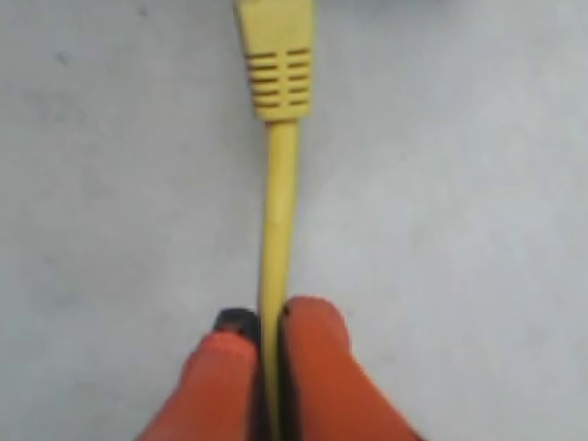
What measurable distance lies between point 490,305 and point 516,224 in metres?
0.02

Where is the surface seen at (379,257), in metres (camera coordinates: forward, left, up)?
(0.174, -0.020, -0.009)

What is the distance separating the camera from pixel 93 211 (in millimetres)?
147

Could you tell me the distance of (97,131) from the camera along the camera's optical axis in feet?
0.47

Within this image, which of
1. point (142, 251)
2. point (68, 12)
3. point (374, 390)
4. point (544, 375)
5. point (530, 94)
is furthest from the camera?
point (544, 375)

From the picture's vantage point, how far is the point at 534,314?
0.643ft

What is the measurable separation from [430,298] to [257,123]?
0.07 m

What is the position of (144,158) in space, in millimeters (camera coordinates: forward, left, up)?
(147, 31, 13)

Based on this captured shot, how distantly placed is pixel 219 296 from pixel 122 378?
1.08 inches

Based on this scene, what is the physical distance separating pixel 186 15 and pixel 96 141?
31mm

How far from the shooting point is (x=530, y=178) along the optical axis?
0.18 m

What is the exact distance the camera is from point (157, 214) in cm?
15.1

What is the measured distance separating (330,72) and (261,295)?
5.9 centimetres

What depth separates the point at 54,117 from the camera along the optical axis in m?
0.14

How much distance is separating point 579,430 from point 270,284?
0.454 ft

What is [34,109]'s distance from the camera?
136 mm

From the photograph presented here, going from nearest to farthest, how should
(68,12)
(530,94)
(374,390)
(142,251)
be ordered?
(374,390)
(68,12)
(142,251)
(530,94)

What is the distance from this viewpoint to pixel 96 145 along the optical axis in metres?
0.14

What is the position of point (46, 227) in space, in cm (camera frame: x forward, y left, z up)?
(14.4, 5.0, -0.1)

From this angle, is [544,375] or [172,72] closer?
[172,72]

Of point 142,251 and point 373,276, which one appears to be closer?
point 142,251

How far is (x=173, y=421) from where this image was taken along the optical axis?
8.3 centimetres

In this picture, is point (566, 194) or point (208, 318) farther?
point (566, 194)
